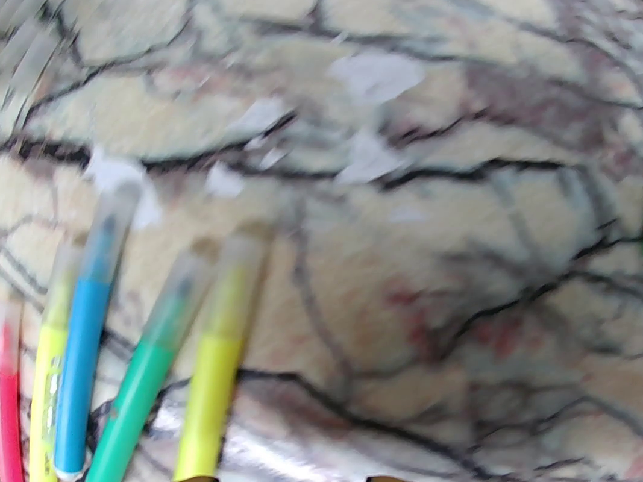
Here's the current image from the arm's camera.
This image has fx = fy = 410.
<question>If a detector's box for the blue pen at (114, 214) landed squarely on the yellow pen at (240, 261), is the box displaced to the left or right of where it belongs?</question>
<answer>Right</answer>
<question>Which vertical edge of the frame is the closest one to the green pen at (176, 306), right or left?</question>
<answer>Left</answer>
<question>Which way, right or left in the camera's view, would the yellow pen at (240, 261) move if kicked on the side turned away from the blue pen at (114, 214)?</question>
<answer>Left</answer>
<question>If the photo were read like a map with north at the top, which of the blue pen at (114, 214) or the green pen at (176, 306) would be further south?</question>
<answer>The green pen</answer>
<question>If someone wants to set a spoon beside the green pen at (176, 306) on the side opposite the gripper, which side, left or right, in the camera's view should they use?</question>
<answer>Left</answer>
